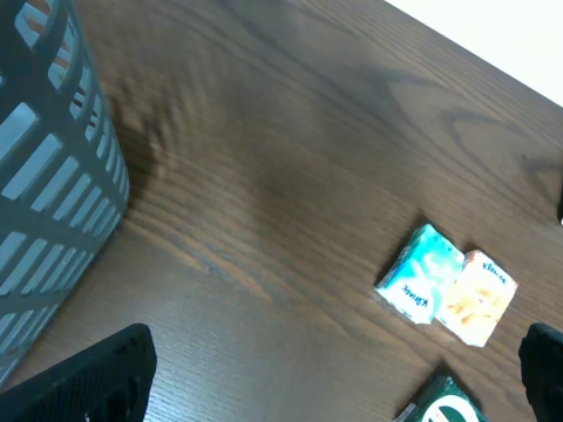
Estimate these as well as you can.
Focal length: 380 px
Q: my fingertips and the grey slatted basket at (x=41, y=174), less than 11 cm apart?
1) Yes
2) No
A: 2) No
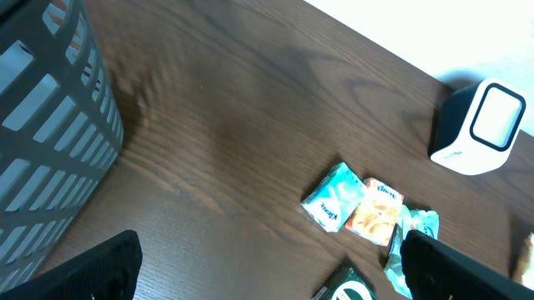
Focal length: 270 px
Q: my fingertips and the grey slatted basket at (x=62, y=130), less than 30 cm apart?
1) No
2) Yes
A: 2) Yes
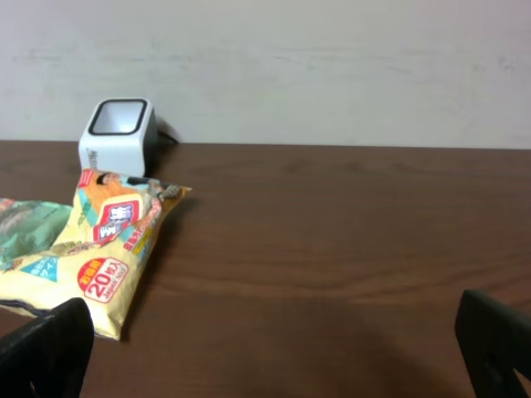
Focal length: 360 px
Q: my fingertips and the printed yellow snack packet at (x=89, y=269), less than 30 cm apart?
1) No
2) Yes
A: 2) Yes
